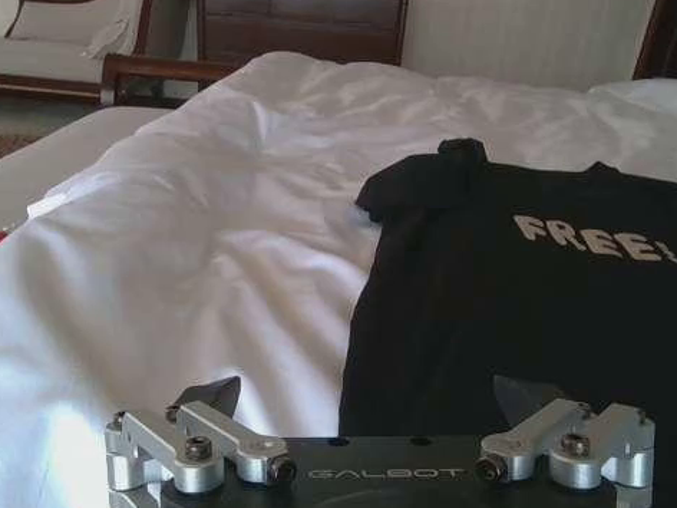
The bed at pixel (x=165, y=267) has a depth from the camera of 41.5 centimeters.
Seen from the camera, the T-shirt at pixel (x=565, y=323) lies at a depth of 42.7 centimeters.
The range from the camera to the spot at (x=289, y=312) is 40.3 centimeters.
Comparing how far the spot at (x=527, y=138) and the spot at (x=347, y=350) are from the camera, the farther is the spot at (x=527, y=138).
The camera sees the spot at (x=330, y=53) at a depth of 311.5 centimeters.
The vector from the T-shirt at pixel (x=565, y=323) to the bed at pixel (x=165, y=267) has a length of 30.3 centimeters.
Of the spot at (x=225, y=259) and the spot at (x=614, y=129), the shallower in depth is the spot at (x=225, y=259).
